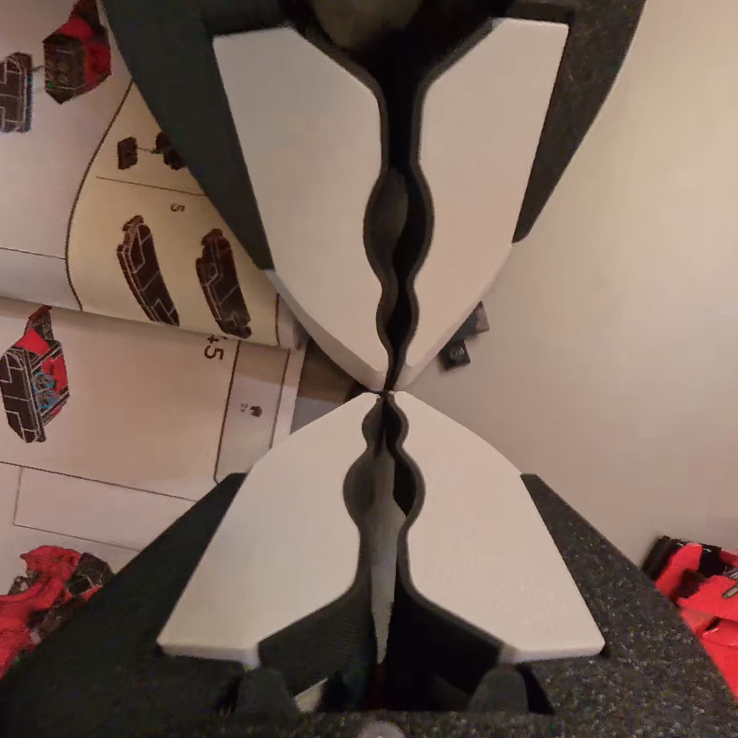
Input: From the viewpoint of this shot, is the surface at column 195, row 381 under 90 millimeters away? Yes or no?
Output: No
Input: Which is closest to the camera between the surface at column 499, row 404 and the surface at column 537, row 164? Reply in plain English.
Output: The nearer to the camera, of the surface at column 499, row 404 and the surface at column 537, row 164, is the surface at column 537, row 164.
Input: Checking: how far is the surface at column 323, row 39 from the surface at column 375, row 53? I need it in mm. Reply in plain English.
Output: The distance of the surface at column 323, row 39 from the surface at column 375, row 53 is about 31 millimeters.
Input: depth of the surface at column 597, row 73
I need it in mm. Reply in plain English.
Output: The distance from the camera to the surface at column 597, row 73 comes out to 96 millimeters.
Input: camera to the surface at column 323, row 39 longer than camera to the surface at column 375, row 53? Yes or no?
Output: No
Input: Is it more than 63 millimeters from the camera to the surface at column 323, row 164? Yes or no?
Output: Yes
